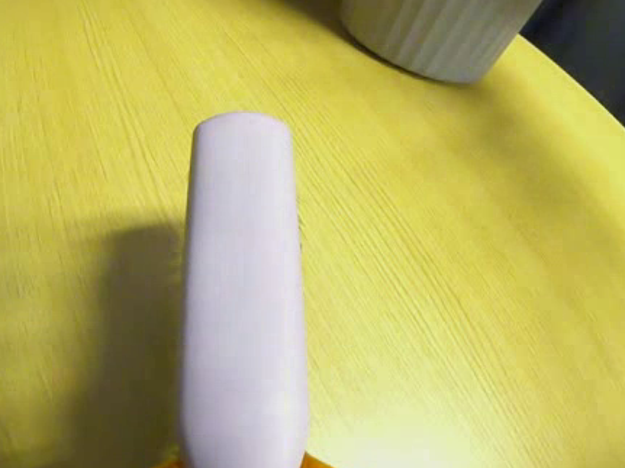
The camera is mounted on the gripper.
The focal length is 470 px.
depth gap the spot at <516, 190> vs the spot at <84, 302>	17.6 centimeters.
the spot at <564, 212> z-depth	39.9 centimeters.
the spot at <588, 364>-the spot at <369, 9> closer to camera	The spot at <588, 364>.
